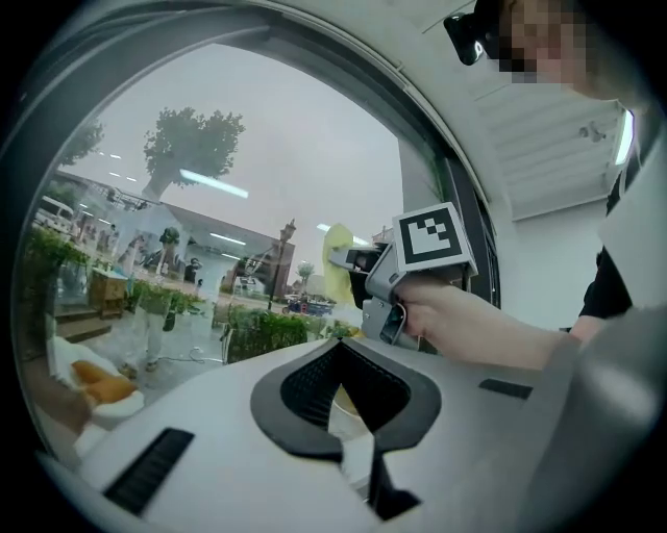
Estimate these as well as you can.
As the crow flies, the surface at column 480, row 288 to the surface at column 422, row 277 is 94.1 cm.
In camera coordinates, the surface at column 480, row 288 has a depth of 69.6 cm.
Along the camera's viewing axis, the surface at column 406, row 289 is 13.9 cm out.
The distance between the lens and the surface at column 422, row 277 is 13.6 cm.
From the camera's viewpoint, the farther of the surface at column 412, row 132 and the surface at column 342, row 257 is the surface at column 412, row 132.
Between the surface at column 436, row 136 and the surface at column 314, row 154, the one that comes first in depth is the surface at column 314, row 154.
